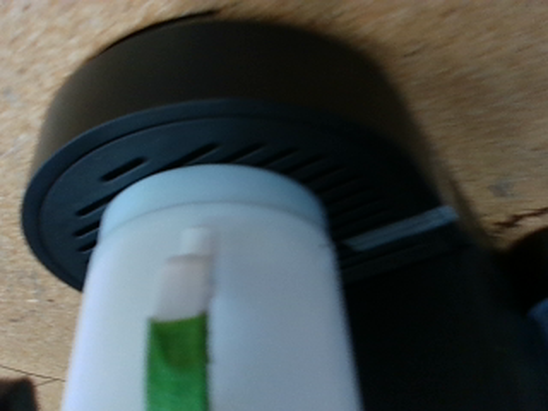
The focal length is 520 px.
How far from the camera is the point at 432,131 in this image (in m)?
0.17

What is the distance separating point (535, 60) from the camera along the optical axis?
148 millimetres

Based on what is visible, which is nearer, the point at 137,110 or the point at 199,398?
the point at 199,398

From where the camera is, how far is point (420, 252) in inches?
6.88

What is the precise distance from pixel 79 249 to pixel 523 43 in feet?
0.46

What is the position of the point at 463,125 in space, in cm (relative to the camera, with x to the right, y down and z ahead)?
(5.8, -2.5, 16.9)

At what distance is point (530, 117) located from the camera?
0.17 m

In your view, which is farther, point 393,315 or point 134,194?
point 393,315

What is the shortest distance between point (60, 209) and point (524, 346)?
0.529 ft

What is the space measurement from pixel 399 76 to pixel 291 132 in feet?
0.15

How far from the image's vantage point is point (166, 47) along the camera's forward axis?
0.12 metres

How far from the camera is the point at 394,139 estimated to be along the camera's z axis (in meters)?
0.13

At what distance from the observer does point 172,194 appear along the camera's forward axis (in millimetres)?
126

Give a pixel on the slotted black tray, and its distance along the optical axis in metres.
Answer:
(189, 129), 0.118 metres

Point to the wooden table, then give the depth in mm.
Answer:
(480, 69), 149 mm

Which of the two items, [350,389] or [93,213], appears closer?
[350,389]

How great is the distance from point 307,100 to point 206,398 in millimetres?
68

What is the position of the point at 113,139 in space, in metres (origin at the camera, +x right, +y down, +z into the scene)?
(-0.038, -0.015, 0.119)

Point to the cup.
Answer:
(214, 300)

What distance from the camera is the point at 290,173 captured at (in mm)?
135
